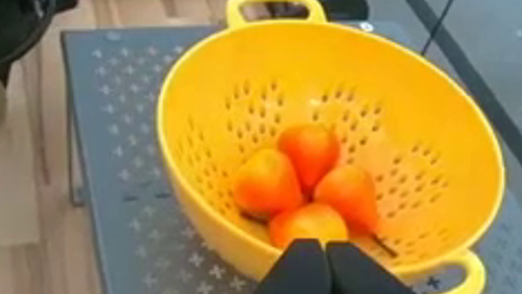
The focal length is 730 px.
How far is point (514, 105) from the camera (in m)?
2.149
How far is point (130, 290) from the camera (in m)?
0.324
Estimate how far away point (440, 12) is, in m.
2.444
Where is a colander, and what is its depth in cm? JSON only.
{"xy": [277, 74], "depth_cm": 37.5}
